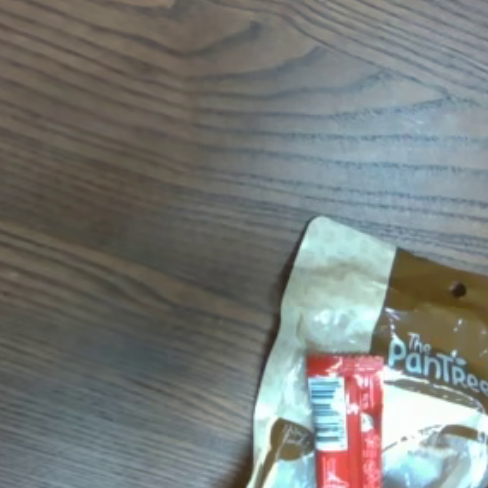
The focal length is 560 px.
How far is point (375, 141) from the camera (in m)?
0.26
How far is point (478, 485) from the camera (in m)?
0.27
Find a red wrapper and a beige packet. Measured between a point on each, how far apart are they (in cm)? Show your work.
Red wrapper: pixel (343, 375), depth ≈ 24.4 cm
Beige packet: pixel (480, 346), depth ≈ 25.8 cm
Gap in the image plane ≈ 6.6 cm
Depth gap = 25.8 − 24.4 = 1.4 cm
Straight-line distance = √(gap in the image plane² + depth gap²) = √(6.6² + 1.4²) = 6.7 cm
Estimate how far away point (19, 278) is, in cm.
26.0
